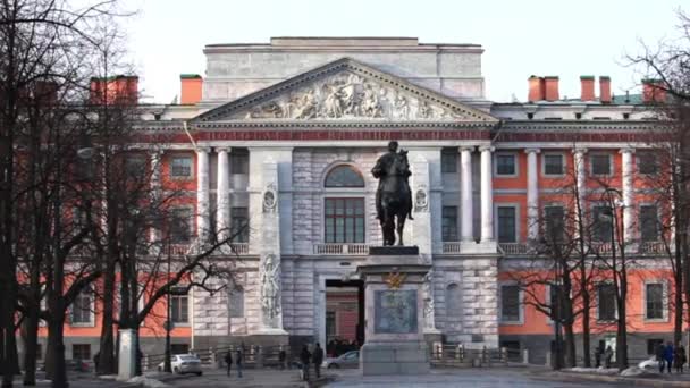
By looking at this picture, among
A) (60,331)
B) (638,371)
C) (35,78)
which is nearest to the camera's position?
(35,78)

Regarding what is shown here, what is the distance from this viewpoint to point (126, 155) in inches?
2611

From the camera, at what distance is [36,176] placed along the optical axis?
53.0 meters

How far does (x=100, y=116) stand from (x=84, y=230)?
5.45 meters

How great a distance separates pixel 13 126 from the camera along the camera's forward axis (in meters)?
42.3

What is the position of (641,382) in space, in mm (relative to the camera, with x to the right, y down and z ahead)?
(11141, 7094, 55750)

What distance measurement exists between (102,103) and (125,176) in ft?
27.2

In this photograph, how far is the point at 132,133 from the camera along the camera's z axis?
2926 inches

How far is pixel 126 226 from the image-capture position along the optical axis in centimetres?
6525

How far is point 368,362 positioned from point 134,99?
72.7ft

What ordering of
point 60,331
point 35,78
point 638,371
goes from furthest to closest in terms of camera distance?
point 638,371 > point 60,331 > point 35,78

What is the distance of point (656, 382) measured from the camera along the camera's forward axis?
54094 millimetres

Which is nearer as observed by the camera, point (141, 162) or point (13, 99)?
point (13, 99)

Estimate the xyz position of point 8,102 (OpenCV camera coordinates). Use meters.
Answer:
(-9.31, -2.53, 41.09)

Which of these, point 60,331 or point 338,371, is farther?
point 338,371

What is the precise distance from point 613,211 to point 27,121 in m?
35.5

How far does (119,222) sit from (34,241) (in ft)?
45.3

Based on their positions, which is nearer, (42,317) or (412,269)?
(412,269)

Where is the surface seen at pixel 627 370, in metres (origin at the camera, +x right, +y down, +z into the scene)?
(12.36, 7.73, 65.06)

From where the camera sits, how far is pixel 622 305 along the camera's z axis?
68.2 metres

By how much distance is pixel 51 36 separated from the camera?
4047 centimetres

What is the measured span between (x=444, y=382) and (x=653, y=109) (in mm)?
29413

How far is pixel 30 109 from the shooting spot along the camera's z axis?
43.6 m
